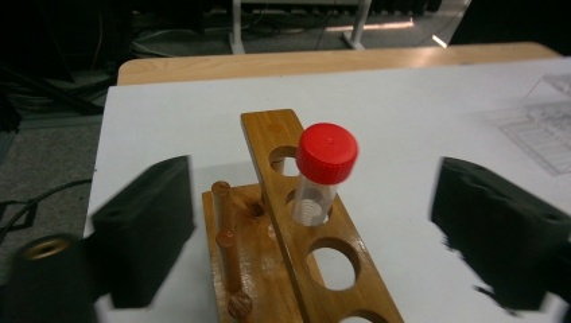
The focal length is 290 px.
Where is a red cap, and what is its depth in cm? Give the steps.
Location: (327, 150)
Opposite edges: (317, 182), (336, 125)
Size in the image = √((336 − 317)² + (182 − 125)²) = 60 px
True size ≈ 2.2 cm
Depth = focal length × true size / size in the image = 290 × 2.2 / 60 = 10.6 cm
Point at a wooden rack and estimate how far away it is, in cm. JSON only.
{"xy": [270, 288], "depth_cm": 17.9}
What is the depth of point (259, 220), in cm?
21.2
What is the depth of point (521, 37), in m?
1.116
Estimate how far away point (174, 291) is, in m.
0.188
